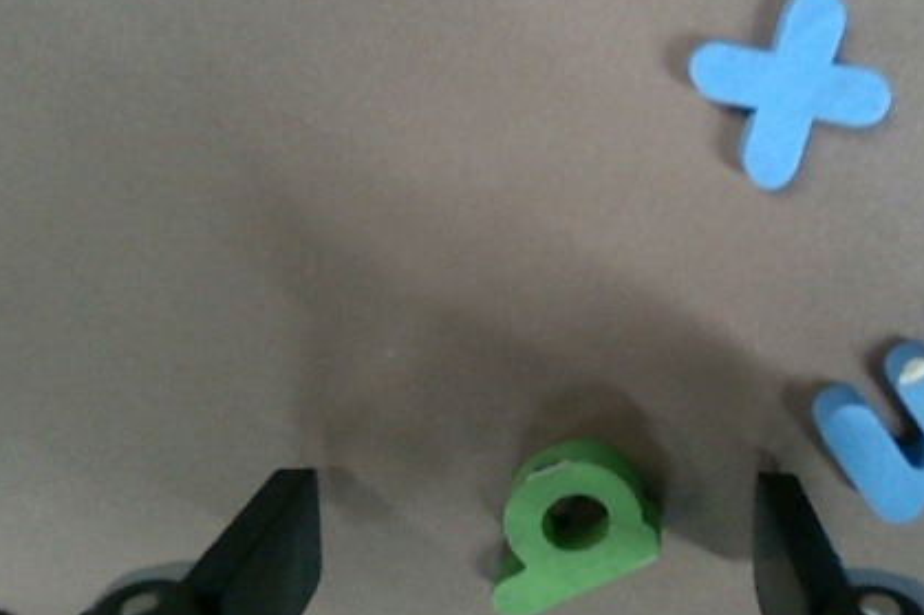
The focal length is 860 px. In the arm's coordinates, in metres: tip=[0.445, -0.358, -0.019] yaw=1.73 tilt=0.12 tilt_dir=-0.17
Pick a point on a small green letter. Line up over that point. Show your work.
Small green letter: at (578, 530)
Spot straight below the gripper: (535, 530)
Gap right in the picture ≈ 0.009 m
Gap up in the picture ≈ 0.009 m
Picture right, in the arm's axes = (cos(yaw), sin(yaw)) = (cos(1.73), sin(1.73)) = (-0.159, 0.987)
Picture up, in the arm's axes = (-sin(yaw), cos(yaw)) = (-0.987, -0.159)
Move = gap right × picture right + gap up × picture up = 0.009 × (-0.159, 0.987) + 0.009 × (-0.987, -0.159) = (-0.010, 0.007) m
Goal = tip + move = (0.445, -0.358) + (-0.010, 0.007) = (0.435, -0.351) m
Length of the move = √((-0.010)² + 0.007²) = 0.012 m
Lined up already (within 0.02 m)? 0.012 < 0.02, so yes
